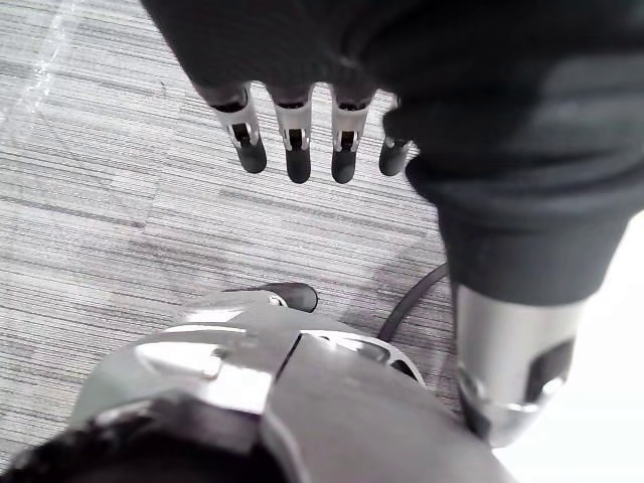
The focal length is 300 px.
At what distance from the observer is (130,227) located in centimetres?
58.5

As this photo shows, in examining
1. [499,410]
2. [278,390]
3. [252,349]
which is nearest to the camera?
[499,410]

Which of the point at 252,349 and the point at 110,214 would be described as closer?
the point at 252,349

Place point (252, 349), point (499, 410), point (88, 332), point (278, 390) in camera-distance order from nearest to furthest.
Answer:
point (499, 410)
point (278, 390)
point (252, 349)
point (88, 332)

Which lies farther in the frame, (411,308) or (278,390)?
(411,308)

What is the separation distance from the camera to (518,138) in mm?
46

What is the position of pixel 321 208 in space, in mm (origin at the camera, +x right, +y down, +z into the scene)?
(-18, -85, 616)

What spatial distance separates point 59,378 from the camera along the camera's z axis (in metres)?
0.540

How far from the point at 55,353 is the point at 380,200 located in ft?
2.190

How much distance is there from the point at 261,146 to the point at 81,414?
140mm

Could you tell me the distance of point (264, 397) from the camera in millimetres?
96

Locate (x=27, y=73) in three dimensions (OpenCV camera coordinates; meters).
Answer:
(-0.631, -0.369, 0.623)

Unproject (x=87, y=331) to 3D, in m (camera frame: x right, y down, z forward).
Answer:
(-0.442, 0.146, 0.553)

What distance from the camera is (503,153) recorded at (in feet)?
0.157

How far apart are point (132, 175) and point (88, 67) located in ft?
0.860

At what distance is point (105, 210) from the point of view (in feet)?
1.925

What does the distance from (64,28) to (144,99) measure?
0.255 metres

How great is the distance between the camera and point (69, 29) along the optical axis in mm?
647

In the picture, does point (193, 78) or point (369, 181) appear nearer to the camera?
point (193, 78)

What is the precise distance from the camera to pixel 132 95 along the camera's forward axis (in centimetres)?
62.6

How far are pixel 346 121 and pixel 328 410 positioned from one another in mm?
127

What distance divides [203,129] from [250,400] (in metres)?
0.649

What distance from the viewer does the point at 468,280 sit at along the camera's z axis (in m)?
0.065
